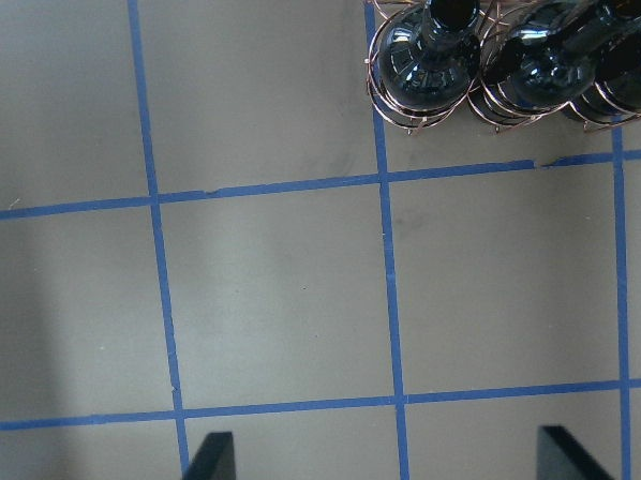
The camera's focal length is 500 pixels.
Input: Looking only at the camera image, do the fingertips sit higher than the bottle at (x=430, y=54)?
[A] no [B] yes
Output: A
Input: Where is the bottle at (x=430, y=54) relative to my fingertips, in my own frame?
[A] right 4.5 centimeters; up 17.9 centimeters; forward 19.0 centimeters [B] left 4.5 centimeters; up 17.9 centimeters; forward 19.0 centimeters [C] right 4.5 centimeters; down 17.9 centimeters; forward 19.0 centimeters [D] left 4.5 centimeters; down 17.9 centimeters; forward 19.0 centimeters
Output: A
